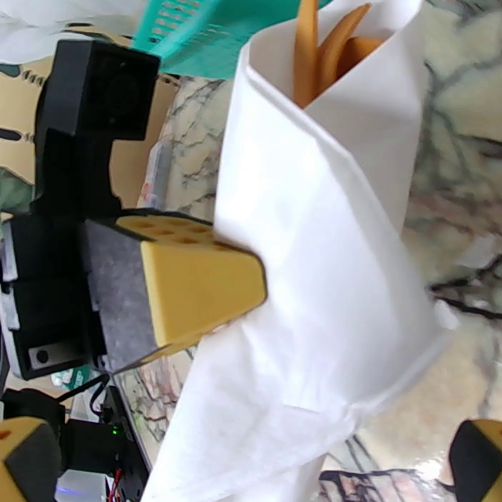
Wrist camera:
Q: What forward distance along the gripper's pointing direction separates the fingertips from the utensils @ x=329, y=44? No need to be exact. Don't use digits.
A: Four inches
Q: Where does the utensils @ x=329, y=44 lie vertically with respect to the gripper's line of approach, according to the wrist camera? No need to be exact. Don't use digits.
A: Up: two inches
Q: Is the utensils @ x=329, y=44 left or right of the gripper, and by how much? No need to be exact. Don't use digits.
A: Right: one inch
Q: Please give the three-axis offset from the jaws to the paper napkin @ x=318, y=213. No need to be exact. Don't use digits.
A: Right: one inch; up: one inch; forward: two inches
